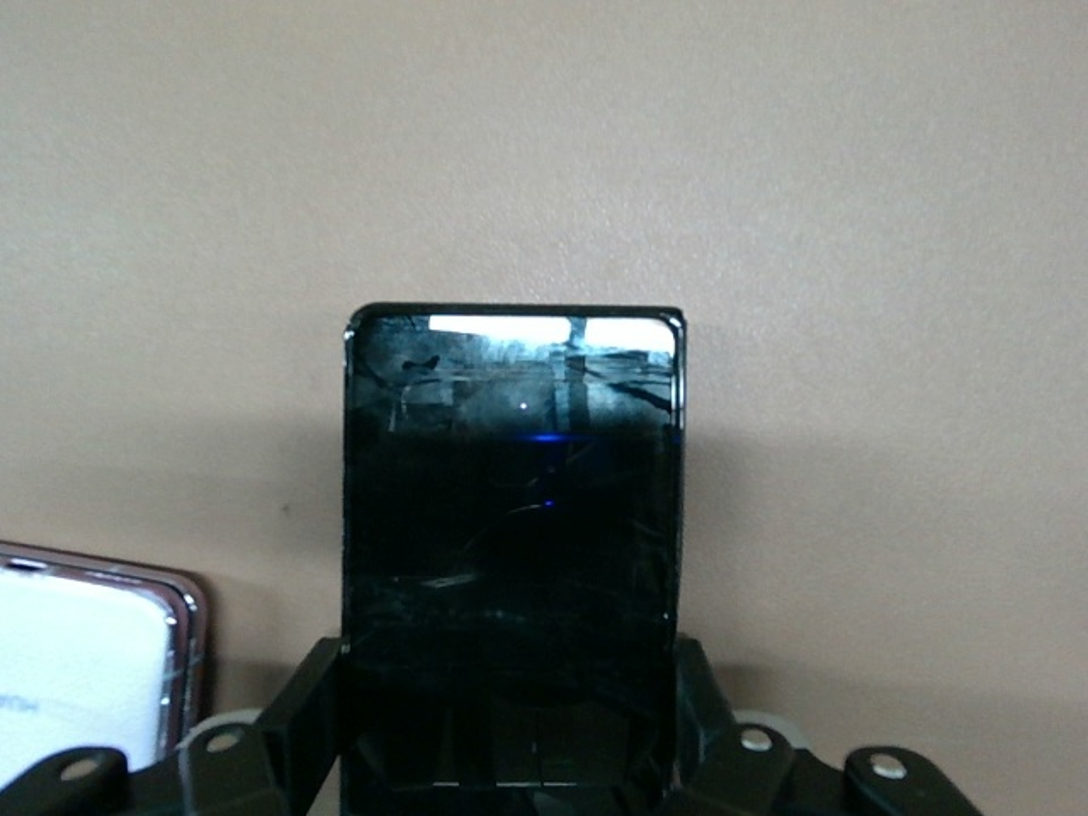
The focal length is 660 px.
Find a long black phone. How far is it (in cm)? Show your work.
Pixel: (515, 432)
Opposite edges: (343, 558), (679, 562)
Span in the image = sqrt((679 - 343)^2 + (562 - 558)^2) = 336 px
Physical span ≈ 6.6 cm
Distance = focal length * physical span / span in the image = 660 * 6.6 / 336 = 13.0 cm
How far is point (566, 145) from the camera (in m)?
0.145
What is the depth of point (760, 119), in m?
0.142
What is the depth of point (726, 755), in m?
0.105
